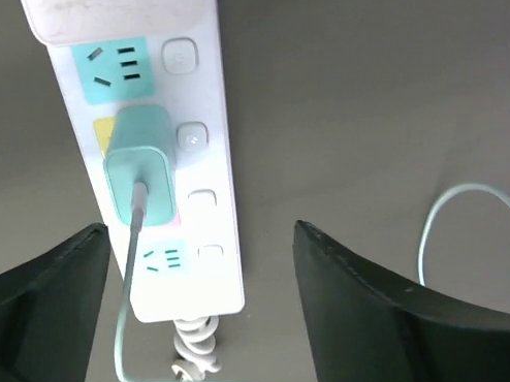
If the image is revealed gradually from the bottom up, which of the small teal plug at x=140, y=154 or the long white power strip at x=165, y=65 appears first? the small teal plug
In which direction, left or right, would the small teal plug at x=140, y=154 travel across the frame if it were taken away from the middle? left
